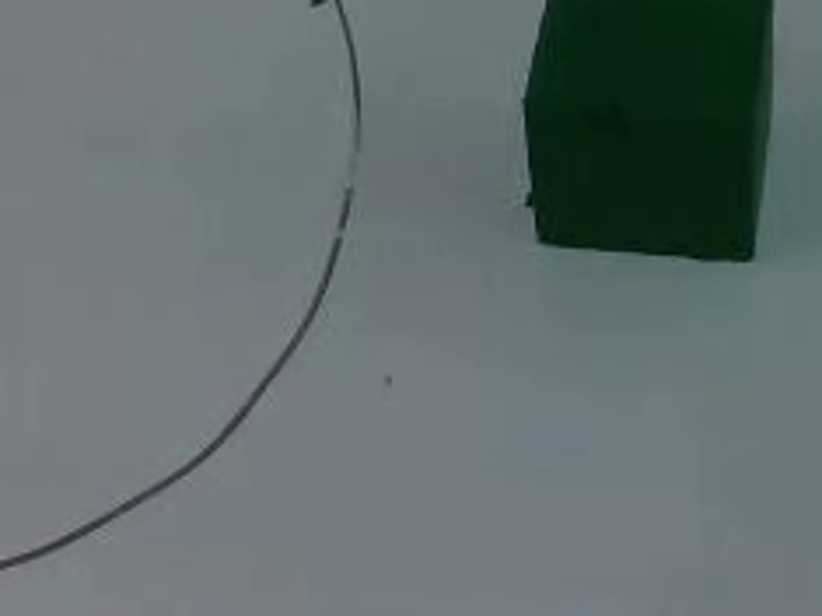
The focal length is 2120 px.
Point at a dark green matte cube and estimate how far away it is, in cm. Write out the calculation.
Pixel: (648, 75)
Edges: (526, 96), (766, 113)
Size in the image = √((766 − 526)² + (113 − 96)²) = 241 px
True size ≈ 5.1 cm
Depth = focal length × true size / size in the image = 2120 × 5.1 / 241 = 44.9 cm
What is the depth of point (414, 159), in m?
0.51
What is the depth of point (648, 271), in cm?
48.4
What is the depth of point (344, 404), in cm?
46.3
